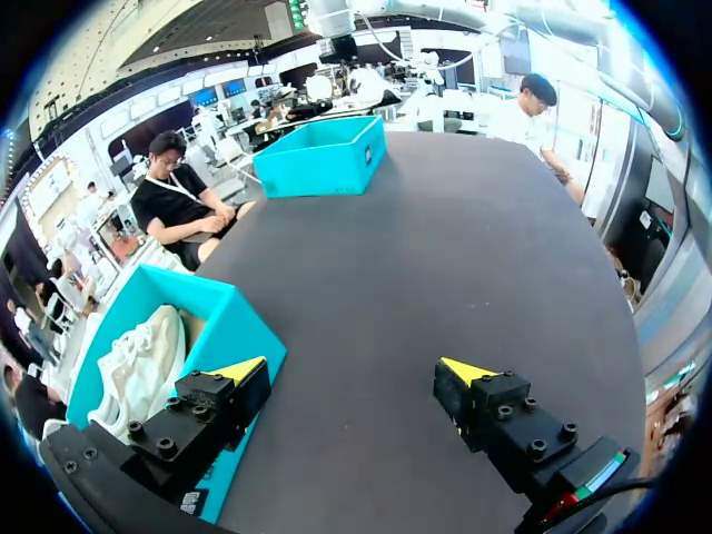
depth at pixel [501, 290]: 12.5 inches
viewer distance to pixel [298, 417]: 9.6 inches
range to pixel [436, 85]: 98.4 inches
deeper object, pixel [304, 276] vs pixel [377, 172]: Pixel [377, 172]
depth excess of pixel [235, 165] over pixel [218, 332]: 85.1 inches
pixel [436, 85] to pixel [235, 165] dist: 119.5 inches
